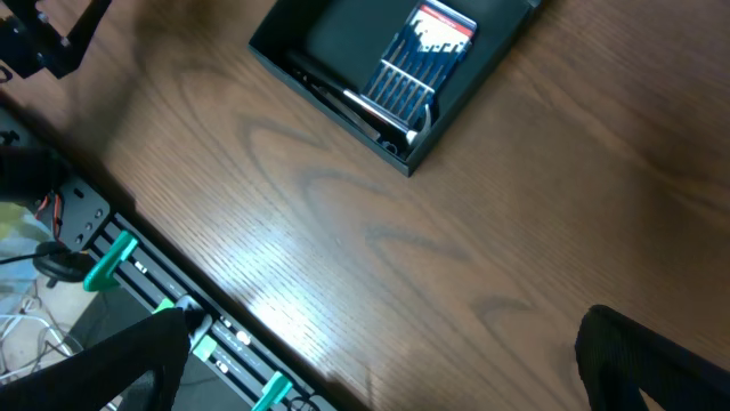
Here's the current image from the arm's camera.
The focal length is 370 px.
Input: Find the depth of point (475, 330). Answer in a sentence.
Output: It's 0.390 metres away.
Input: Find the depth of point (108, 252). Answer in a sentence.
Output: It's 0.407 metres away.
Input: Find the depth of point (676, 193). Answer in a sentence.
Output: It's 0.374 metres away.
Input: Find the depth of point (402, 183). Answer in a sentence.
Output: It's 0.408 metres away.
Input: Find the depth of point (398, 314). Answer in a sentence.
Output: It's 0.400 metres away.
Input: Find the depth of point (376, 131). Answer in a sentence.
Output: It's 0.399 metres away.
